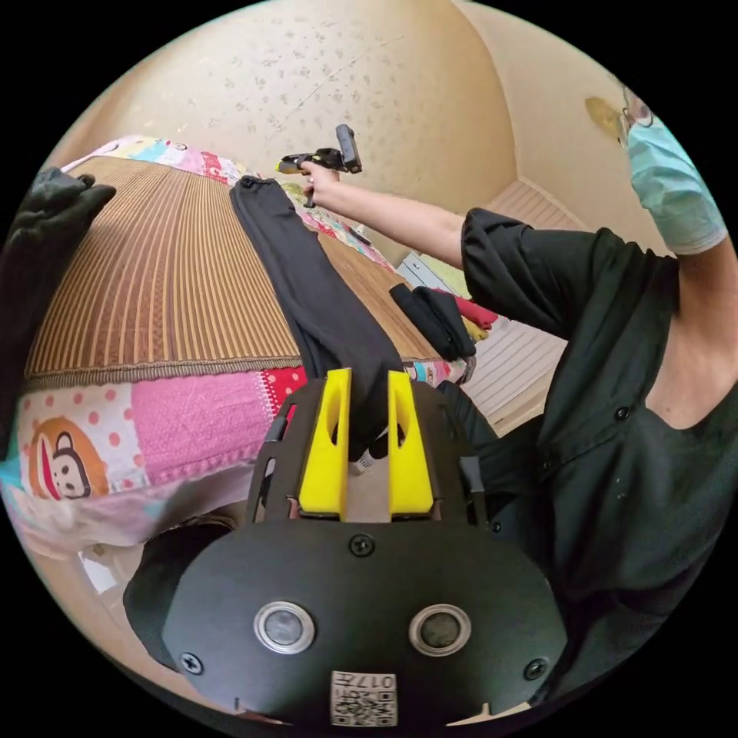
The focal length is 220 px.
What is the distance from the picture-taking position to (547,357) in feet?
6.76

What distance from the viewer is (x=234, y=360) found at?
0.564ft

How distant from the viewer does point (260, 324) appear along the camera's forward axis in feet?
0.71

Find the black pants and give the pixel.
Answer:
[323, 307]

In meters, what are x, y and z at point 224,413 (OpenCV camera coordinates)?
(-0.116, 0.028, 0.143)

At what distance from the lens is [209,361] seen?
0.500 feet

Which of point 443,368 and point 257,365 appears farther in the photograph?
point 443,368

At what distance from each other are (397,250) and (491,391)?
205.8 centimetres

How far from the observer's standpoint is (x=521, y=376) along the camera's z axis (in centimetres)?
228.3

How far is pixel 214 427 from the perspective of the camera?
134 mm

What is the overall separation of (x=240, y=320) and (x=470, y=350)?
78.9 centimetres

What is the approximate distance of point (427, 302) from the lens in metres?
0.81

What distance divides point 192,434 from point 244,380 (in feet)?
0.22

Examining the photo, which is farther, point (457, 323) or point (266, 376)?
point (457, 323)

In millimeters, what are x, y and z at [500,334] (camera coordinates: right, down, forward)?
(1535, -516, 2302)

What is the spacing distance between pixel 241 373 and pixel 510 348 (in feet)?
9.10

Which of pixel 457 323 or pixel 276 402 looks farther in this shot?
pixel 457 323

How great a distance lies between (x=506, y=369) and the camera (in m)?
2.37

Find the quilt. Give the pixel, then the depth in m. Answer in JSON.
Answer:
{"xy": [185, 423], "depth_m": 0.117}

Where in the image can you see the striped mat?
(161,277)
